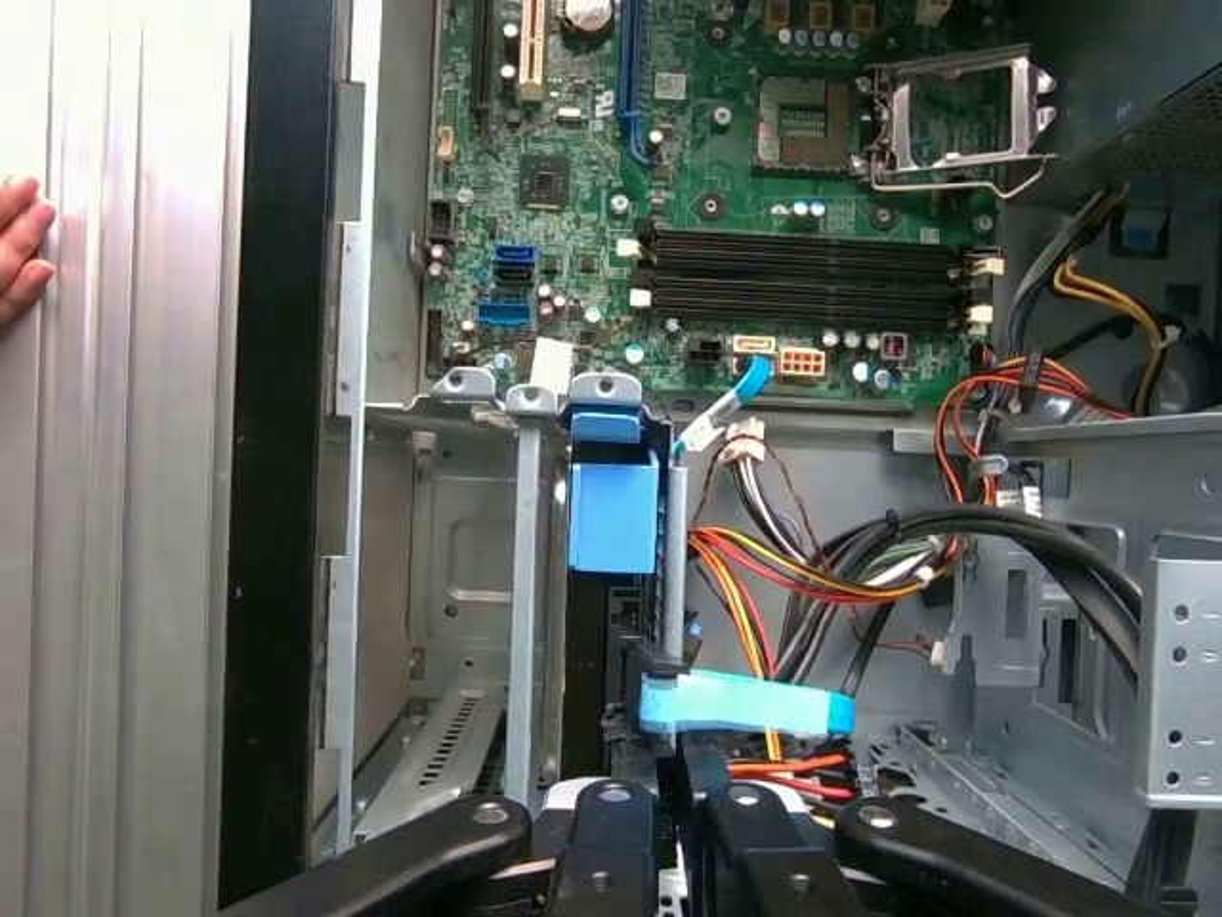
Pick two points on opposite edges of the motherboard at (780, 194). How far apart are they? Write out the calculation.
Real size ≈ 24.4 cm
Endpoints: (431, 172), (995, 208)
Size in pixels = sqrt((995 - 431)^2 + (208 - 172)^2) = 565 px
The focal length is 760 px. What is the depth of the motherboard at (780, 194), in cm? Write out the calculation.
Distance from the camera = focal length * real size / size in pixels = 760 * 24.4 / 565 = 32.8 cm
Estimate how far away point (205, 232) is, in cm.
33.7
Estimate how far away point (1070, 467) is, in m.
0.270
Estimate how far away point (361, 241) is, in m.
0.173
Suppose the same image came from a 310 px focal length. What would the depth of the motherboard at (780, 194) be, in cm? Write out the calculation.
Distance from the camera = focal length * real size / size in pixels = 310 * 24.4 / 565 = 13.4 cm
